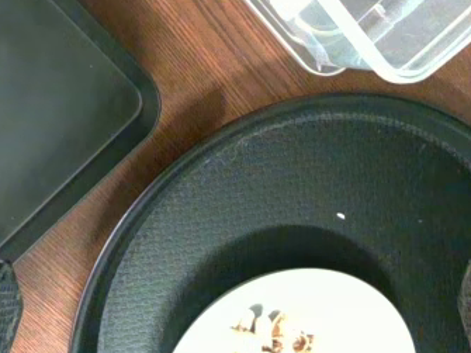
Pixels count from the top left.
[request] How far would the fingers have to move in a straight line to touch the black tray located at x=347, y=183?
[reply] 24.0 centimeters
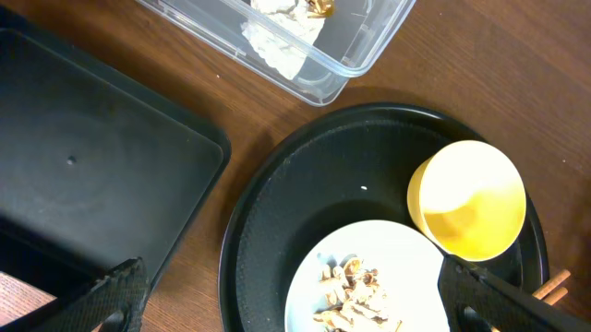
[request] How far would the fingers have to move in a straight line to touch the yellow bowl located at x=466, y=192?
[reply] 31.7 centimeters
